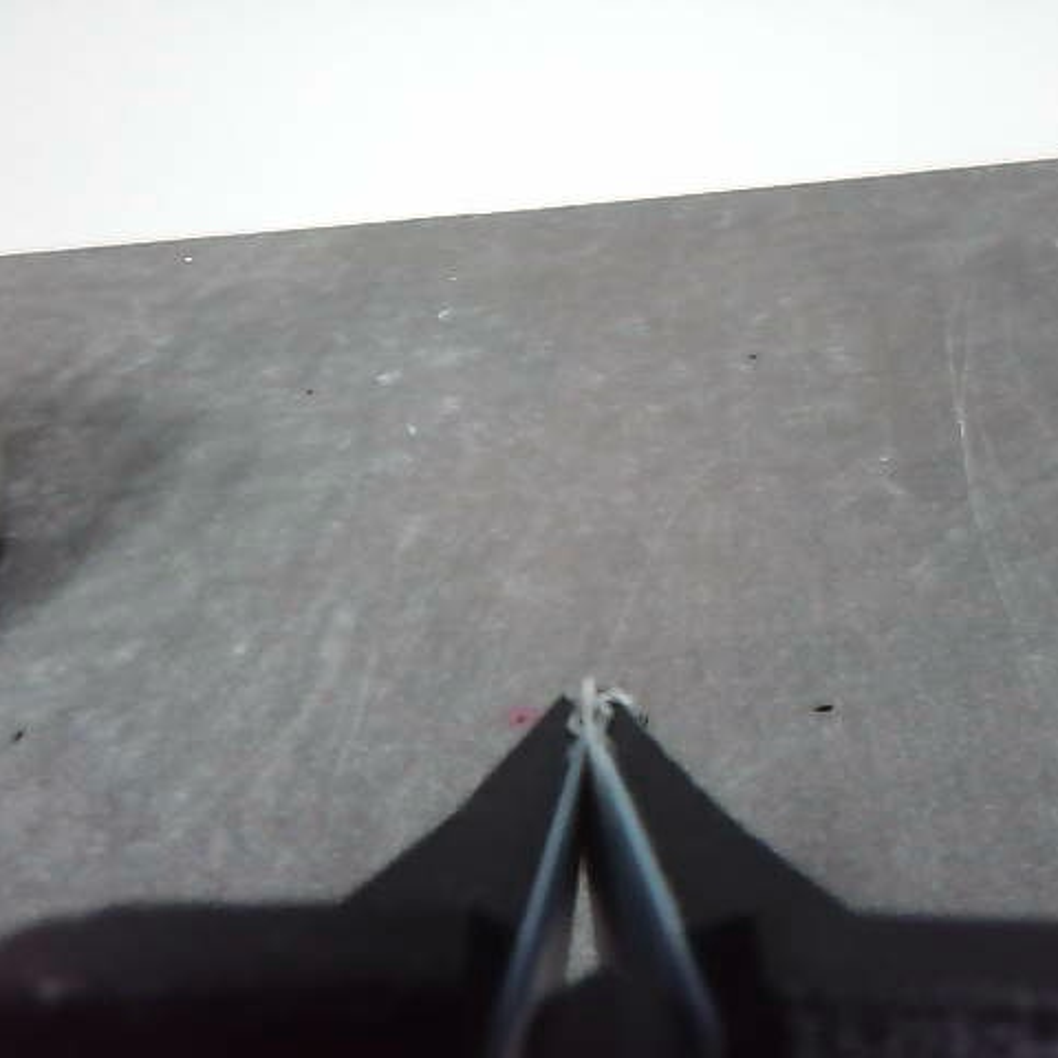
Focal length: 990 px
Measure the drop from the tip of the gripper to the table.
I'd estimate 11.5 centimetres.

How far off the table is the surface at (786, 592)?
It's 0.0 centimetres up.

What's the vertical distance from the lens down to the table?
The camera is at 20.8 centimetres.

